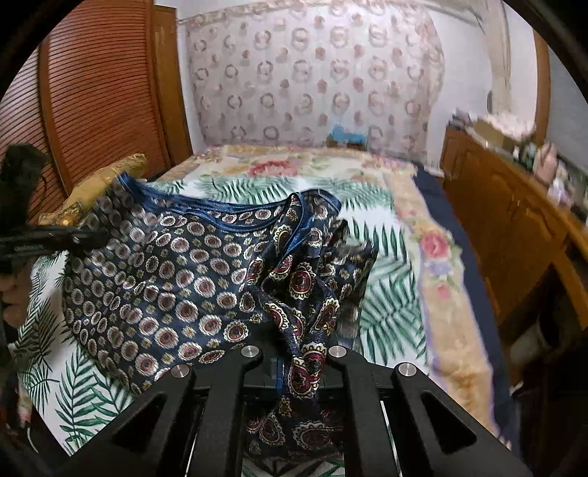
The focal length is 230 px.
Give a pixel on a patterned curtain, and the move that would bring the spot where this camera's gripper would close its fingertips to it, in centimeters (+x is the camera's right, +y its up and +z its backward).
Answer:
[312,81], offset (16.3, 143.2, -136.8)

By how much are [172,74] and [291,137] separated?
1.279m

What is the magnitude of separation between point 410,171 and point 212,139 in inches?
73.14

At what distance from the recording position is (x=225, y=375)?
2.60 inches

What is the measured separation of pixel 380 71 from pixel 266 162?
1.277 m

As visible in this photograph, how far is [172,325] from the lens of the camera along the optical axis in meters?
0.136

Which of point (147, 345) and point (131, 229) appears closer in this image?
point (147, 345)

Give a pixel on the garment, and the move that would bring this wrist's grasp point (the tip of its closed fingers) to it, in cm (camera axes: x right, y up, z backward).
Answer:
[165,279], offset (-9.8, 1.4, -2.5)

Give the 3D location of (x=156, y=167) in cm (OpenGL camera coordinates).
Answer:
(-83.2, 50.6, -114.6)

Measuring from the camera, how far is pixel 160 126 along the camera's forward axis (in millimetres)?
1056

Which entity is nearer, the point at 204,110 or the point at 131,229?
the point at 131,229

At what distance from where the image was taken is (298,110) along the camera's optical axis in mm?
1693

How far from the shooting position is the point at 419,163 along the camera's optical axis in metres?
1.686

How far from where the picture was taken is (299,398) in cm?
8.0

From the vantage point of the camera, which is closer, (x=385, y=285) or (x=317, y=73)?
(x=385, y=285)

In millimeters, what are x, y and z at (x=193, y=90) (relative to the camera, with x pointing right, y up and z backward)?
(-976, 1567, -1671)

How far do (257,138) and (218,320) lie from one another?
2112 mm

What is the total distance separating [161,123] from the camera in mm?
1060

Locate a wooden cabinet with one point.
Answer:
(515,228)

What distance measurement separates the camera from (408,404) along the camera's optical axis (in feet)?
0.160
